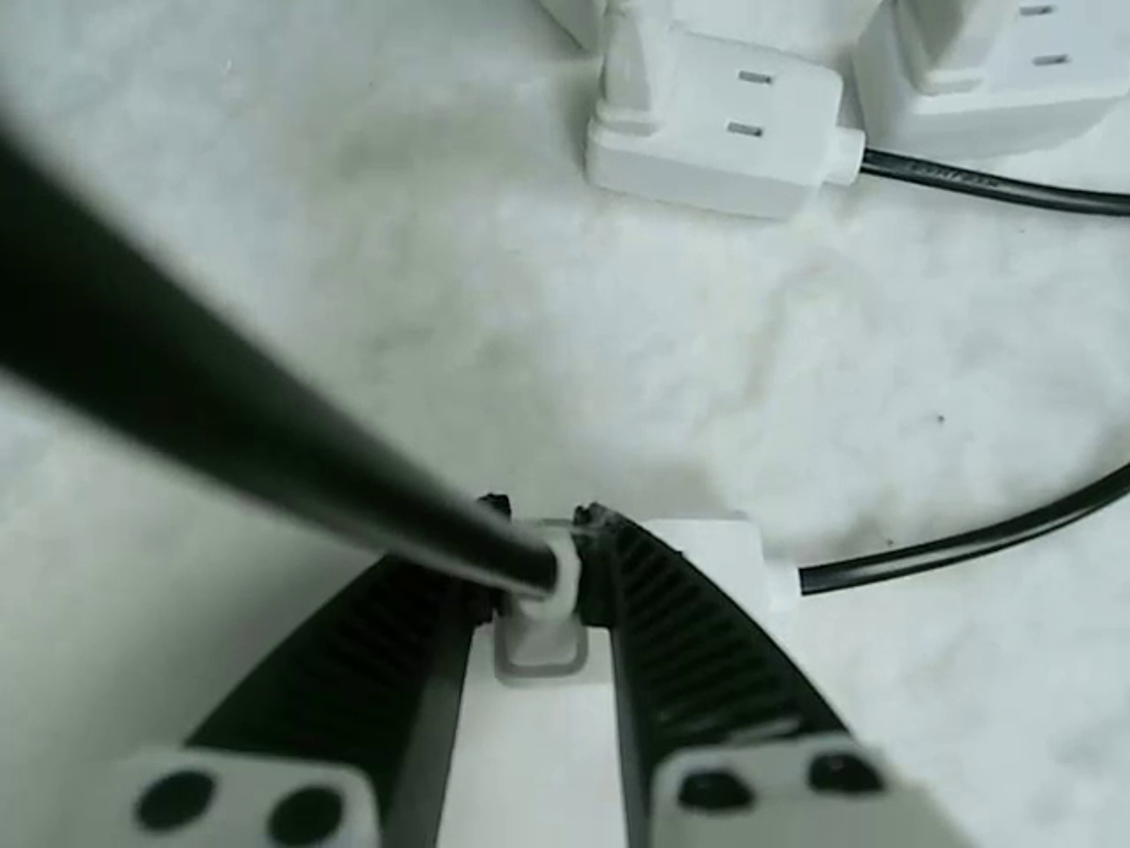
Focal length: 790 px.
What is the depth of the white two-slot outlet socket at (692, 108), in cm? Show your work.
Physical size ~ 4.9 cm
Edge pixels: (601, 91), (839, 136)
Size in the image = sqrt((839 - 601)**2 + (136 - 91)**2) = 242 px
Depth = focal length * physical size / size in the image = 790 * 4.9 / 242 = 16.0 cm
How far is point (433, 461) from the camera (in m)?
0.164
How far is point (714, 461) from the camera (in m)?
0.164
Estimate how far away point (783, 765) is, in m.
0.078
